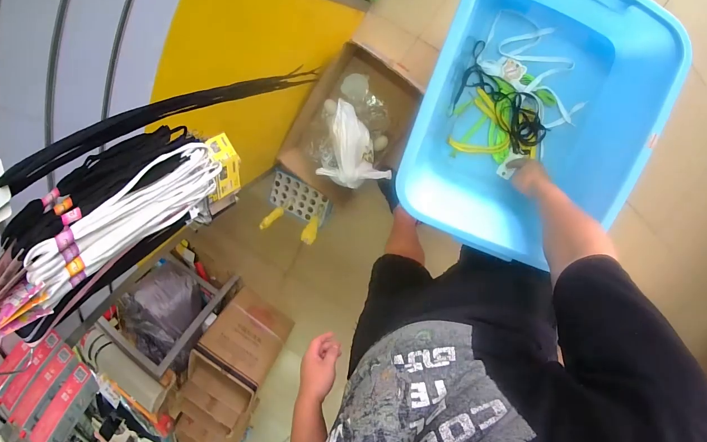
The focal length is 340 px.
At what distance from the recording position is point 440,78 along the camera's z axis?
0.434 metres

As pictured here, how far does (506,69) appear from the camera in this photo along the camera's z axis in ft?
1.938

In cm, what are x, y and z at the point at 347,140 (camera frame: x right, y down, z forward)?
(-2.3, -25.5, 108.3)

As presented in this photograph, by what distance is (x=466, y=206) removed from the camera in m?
0.631

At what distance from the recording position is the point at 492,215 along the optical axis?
1.978 feet

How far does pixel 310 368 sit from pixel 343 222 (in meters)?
0.883

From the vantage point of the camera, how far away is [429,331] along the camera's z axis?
1.310ft

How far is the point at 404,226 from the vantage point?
116.4cm

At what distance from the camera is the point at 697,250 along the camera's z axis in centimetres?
126.9

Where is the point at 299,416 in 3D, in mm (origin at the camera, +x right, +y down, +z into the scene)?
(-104, 319, 502)

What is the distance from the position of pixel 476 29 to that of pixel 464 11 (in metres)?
0.235

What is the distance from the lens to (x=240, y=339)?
5.610 ft

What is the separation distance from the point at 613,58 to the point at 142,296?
2.237 m

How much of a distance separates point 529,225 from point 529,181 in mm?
83

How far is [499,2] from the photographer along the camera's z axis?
52.3 centimetres

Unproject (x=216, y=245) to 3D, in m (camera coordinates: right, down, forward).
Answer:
(-0.801, 0.129, 1.872)
